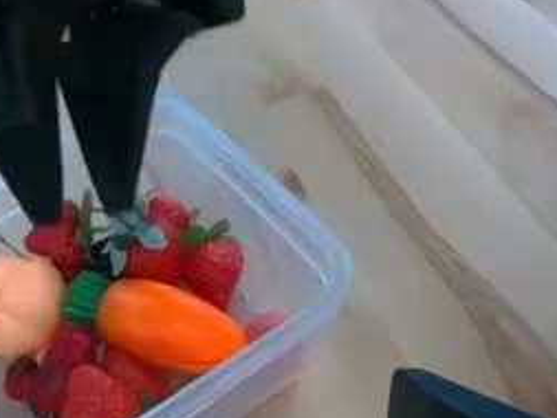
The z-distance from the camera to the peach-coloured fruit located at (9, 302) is 320 mm.
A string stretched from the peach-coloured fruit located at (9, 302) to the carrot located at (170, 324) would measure 80 mm.
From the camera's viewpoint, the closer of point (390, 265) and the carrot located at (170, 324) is the carrot located at (170, 324).
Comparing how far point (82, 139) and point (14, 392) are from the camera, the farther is point (14, 392).
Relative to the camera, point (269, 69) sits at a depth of 481 mm.
